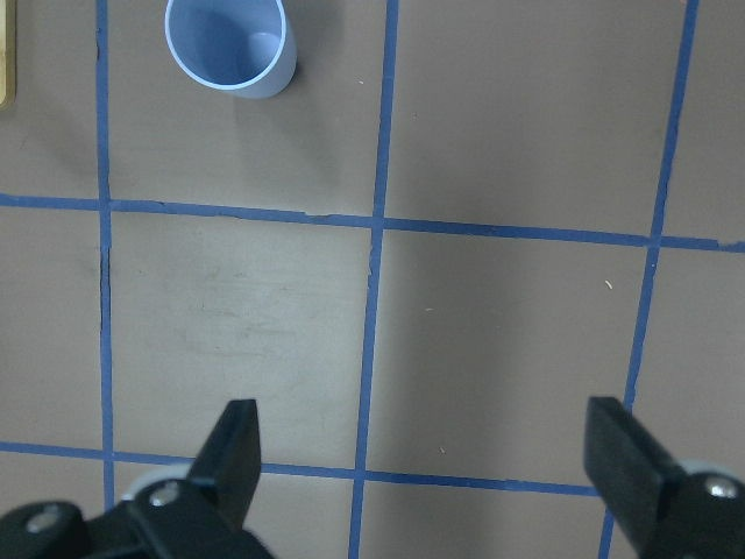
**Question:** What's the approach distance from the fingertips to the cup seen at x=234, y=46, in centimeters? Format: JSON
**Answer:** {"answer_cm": 32.0}

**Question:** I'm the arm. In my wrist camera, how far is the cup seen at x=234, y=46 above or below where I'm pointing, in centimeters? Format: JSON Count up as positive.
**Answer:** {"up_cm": 16.4}

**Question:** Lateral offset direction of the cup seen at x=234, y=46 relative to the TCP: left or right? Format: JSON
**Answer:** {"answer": "left"}

